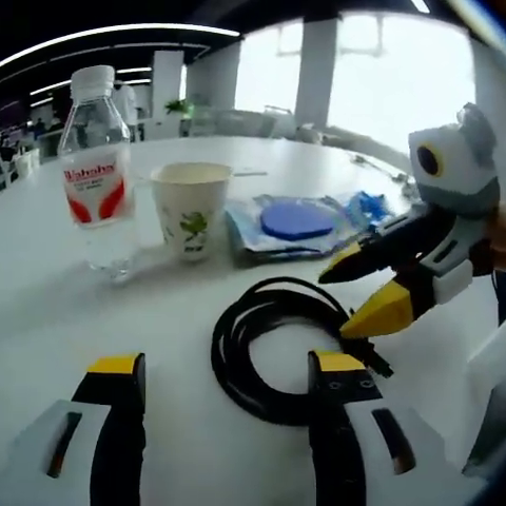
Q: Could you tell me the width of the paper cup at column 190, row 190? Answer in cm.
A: 5.6
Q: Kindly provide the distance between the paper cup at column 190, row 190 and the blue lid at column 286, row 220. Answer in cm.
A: 14.7
